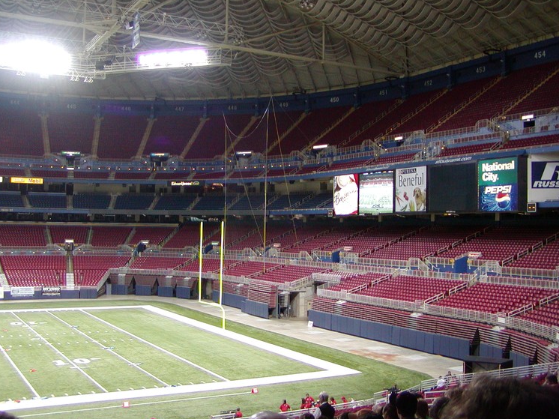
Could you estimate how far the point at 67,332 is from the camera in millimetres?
35569

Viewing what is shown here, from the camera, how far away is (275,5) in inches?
1821

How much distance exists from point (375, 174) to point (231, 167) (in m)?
22.7

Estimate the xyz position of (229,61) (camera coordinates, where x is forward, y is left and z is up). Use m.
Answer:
(48.01, 3.82, 11.38)

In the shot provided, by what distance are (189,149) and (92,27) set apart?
2926 cm

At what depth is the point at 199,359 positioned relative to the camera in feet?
94.8

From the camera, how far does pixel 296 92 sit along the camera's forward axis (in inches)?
2502

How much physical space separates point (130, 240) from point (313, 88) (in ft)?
77.9

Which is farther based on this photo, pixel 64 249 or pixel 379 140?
pixel 64 249

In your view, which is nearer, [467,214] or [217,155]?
[467,214]

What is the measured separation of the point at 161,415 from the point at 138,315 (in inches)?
956

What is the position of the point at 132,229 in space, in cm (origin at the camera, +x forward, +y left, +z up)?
(6424, 1508, -207)

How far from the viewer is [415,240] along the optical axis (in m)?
42.7

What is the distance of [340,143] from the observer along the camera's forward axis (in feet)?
180

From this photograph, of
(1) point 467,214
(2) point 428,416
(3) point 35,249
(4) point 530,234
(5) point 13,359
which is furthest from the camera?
(3) point 35,249

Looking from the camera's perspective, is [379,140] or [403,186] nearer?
[403,186]

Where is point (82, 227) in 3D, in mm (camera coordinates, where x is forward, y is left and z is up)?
(63149, 19866, -1809)

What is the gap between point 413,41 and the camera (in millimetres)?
47343

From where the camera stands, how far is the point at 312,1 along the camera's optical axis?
4146cm

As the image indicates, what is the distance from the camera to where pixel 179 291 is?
54.7m

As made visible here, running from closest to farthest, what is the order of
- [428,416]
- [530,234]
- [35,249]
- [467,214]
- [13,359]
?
[428,416] → [13,359] → [530,234] → [467,214] → [35,249]

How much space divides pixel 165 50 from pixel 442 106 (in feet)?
70.2

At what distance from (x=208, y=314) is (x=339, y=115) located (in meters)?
25.2
